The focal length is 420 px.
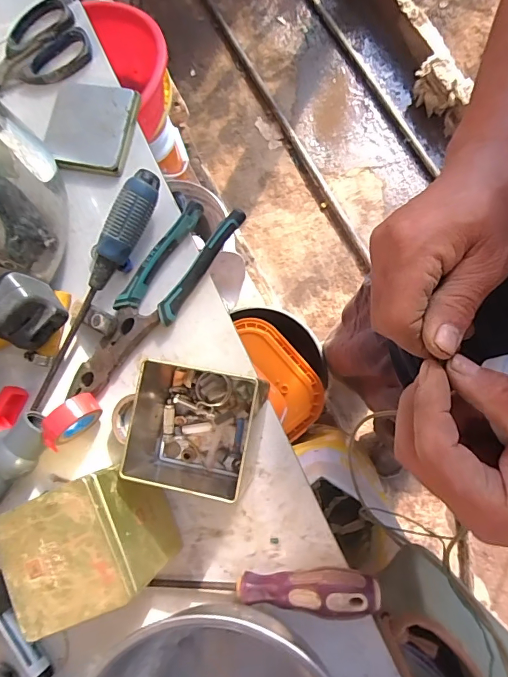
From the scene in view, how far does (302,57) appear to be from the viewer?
1585mm

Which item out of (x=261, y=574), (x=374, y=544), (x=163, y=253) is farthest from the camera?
(x=374, y=544)

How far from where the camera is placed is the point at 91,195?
0.409 meters

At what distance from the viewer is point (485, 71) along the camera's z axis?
0.281 m

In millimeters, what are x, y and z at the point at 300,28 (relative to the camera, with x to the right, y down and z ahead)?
(181, -1199, 1617)

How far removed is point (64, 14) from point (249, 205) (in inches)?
41.64

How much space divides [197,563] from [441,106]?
1580 mm

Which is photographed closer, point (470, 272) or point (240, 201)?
point (470, 272)

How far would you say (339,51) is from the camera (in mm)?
1571

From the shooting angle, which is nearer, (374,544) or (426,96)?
(374,544)

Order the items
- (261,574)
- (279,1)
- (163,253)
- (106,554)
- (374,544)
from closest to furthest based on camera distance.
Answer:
(106,554), (261,574), (163,253), (374,544), (279,1)

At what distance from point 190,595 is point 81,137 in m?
0.429

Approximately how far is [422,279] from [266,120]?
1.530 meters

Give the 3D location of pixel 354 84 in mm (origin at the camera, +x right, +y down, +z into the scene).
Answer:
(366, -926, 1528)

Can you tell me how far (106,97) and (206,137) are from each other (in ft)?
4.080

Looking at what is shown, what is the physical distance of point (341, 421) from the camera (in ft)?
4.181

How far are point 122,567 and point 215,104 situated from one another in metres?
1.692

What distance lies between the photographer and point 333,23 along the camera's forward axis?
161.6 cm

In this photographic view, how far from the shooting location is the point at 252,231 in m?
1.444

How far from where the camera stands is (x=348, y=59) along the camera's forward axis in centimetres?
156.4

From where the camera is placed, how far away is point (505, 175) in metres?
0.226

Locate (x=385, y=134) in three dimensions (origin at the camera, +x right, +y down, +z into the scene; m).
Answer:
(0.463, -0.719, 1.476)

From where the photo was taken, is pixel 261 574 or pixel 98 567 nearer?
pixel 98 567
